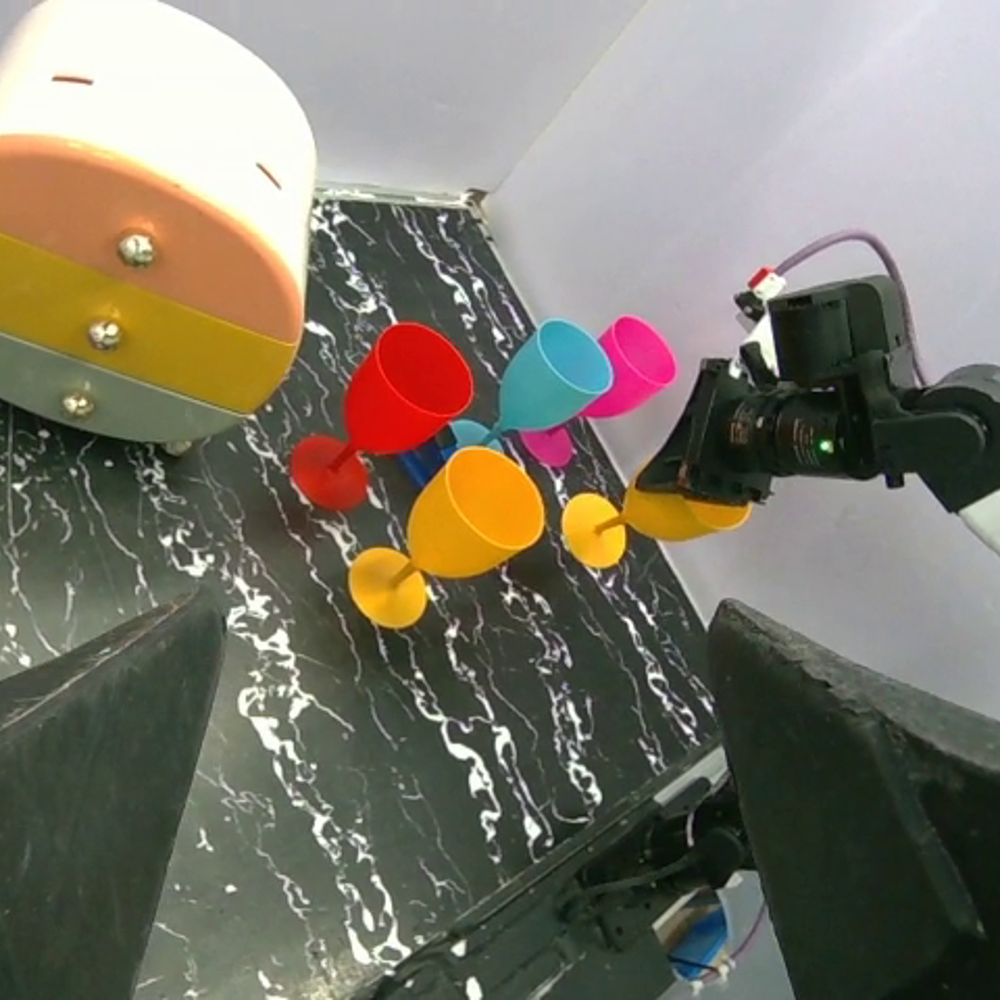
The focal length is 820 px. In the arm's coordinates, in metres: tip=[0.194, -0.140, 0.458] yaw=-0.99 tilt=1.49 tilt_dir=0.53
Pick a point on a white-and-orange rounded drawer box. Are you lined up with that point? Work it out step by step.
White-and-orange rounded drawer box: at (107, 217)
Going straight down, the gripper lands at: (18, 910)
Error right in the image ≈ -0.085 m (measured in the arm's xy plane; from this camera angle, the point appears right of the landing spot)
Error up in the image ≈ 0.313 m
Image right, in the arm's axes = (cos(yaw), sin(yaw)) = (cos(-0.99), sin(-0.99)) = (0.549, -0.836)
Image up, in the arm's axes = (-sin(yaw), cos(yaw)) = (0.836, 0.549)
Move = error right · image right + error up · image up = -0.085 · (0.549, -0.836) + 0.313 · (0.836, 0.549) = (0.215, 0.243) m
New position = tip + move = (0.194, -0.140) + (0.215, 0.243) = (0.409, 0.103) m
Length of the move = √(0.215² + 0.243²) = 0.324 m
Lined up (within 0.02 m)? 0.324 ≥ 0.02, so no
